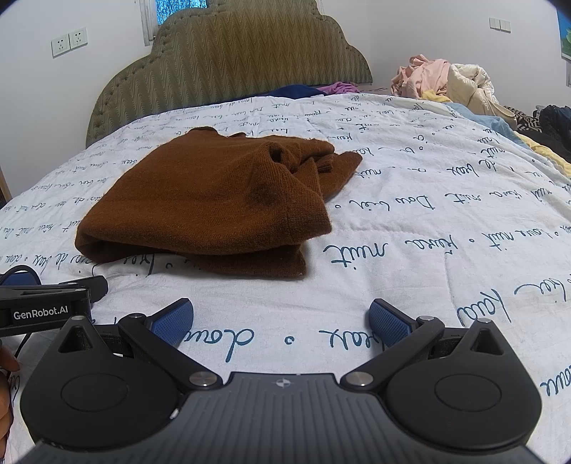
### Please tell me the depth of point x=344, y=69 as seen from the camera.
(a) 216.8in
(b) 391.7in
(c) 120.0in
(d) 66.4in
(d) 66.4in

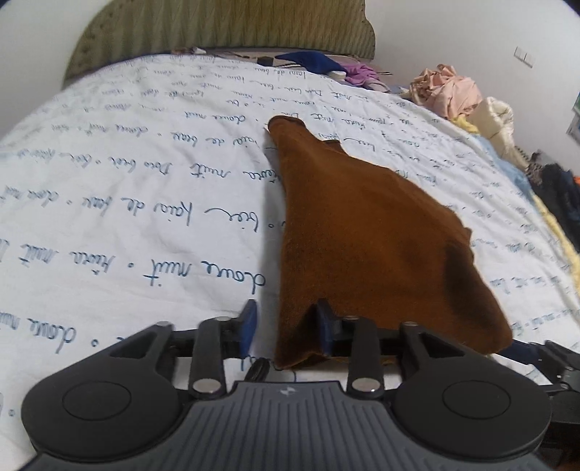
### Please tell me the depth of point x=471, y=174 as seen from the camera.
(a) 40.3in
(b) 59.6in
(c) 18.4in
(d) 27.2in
(c) 18.4in

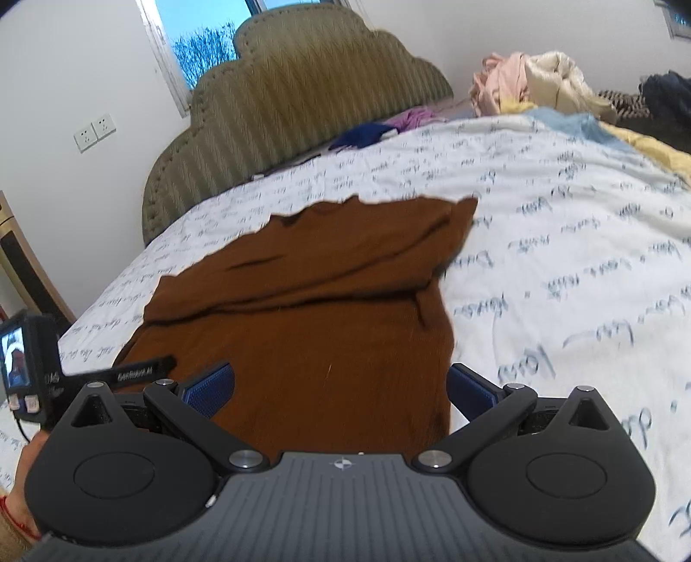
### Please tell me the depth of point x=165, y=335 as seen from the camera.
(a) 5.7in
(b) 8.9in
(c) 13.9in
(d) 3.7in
(c) 13.9in

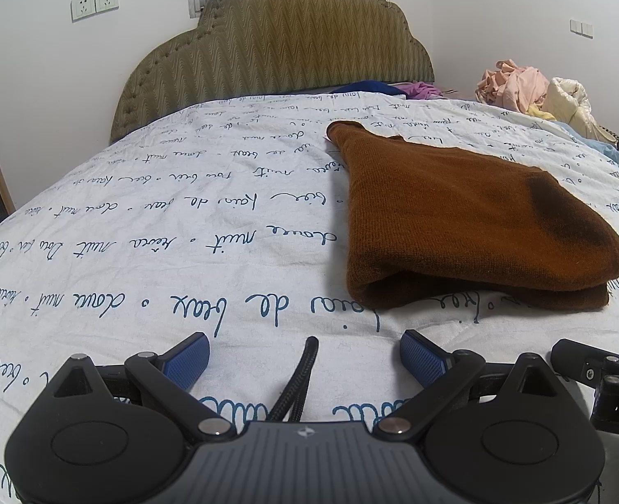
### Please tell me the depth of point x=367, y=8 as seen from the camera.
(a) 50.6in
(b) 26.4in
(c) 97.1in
(a) 50.6in

